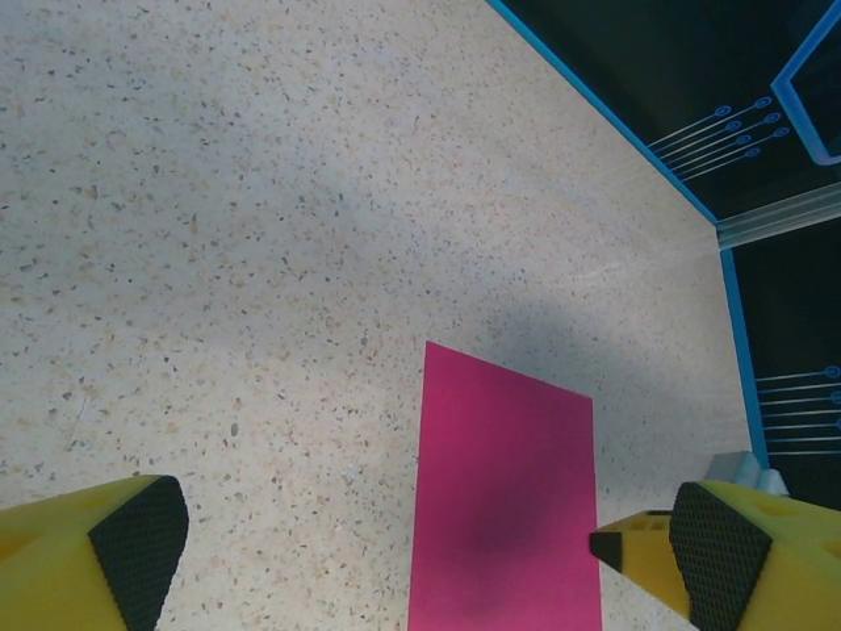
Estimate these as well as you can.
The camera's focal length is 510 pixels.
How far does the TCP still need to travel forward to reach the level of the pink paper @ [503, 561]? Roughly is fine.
Around 15 centimeters
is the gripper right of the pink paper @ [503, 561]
No
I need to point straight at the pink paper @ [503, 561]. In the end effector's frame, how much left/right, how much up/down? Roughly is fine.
Right: 5 centimeters; down: 21 centimeters
